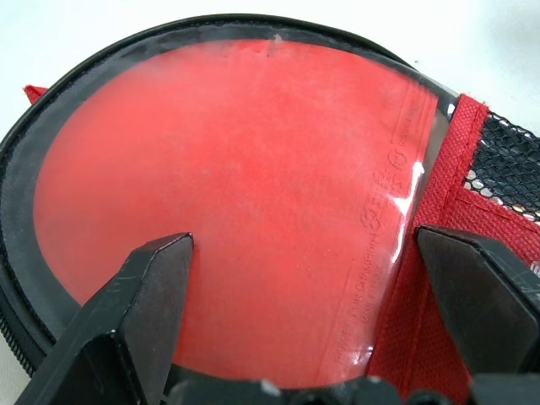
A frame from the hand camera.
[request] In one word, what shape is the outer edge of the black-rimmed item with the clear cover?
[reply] Round
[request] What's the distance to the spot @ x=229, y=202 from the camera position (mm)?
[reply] Approx. 112 mm.
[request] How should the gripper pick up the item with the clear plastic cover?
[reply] Gently, without creasing the plastic.
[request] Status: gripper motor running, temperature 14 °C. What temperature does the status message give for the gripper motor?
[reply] 14 °C
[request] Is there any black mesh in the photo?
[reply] Yes, there is black mesh on the right side.
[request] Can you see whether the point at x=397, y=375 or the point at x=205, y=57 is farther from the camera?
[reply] The point at x=205, y=57.
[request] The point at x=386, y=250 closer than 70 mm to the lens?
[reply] No.
